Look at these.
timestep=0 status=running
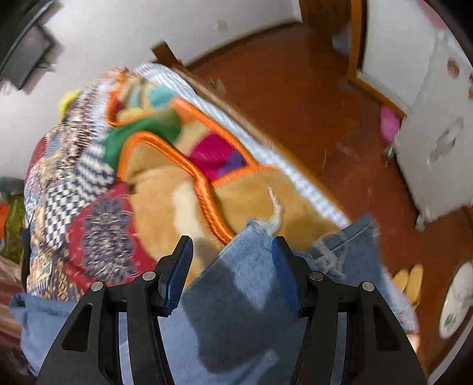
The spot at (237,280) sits 12 cm from the camera.
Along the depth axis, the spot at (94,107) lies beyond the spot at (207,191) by 9 cm.
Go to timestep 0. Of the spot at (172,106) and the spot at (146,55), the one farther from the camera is the spot at (146,55).
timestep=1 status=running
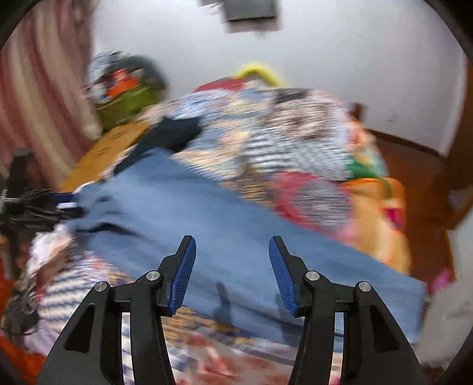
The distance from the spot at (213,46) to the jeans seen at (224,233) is 154 cm.
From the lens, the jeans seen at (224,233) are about 24 cm away.
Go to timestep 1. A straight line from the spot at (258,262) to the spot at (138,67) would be 181 cm long.
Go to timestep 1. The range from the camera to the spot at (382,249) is 22 cm.
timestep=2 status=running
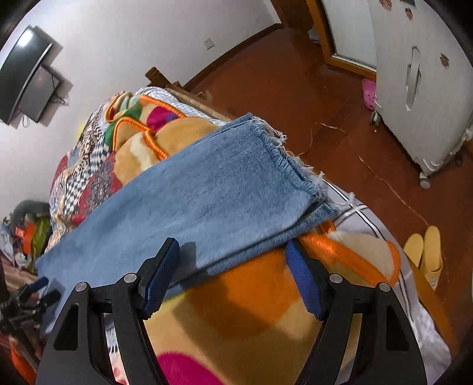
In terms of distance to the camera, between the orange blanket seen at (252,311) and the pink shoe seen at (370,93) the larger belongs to the pink shoe.
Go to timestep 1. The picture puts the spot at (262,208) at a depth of 28 cm.
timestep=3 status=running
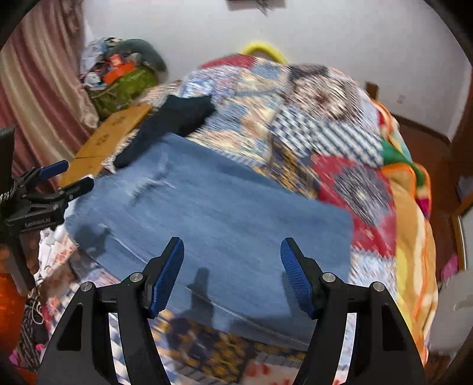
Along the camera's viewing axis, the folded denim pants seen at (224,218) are 20 cm out.
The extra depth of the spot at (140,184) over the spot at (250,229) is 6 cm.
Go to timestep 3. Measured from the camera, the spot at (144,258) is 16 cm away.
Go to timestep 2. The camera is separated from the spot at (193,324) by 10 cm.
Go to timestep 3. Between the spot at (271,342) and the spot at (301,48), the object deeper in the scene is the spot at (301,48).
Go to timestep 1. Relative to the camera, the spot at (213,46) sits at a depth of 111 cm.
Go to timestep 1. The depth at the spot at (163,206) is 27 cm.
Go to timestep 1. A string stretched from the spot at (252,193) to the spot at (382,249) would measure 26 cm.
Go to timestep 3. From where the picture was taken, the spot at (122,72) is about 103 cm away.
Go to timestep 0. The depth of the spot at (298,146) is 72 cm.
